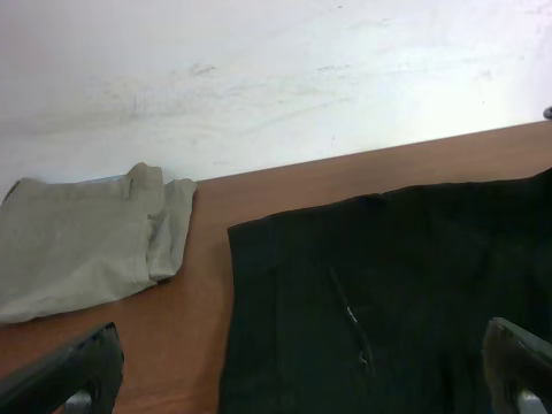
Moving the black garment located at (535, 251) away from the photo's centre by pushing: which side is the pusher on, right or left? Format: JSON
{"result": "left"}

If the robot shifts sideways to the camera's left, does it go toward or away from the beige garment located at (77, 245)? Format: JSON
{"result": "toward"}

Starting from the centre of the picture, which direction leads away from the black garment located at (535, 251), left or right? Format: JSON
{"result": "left"}

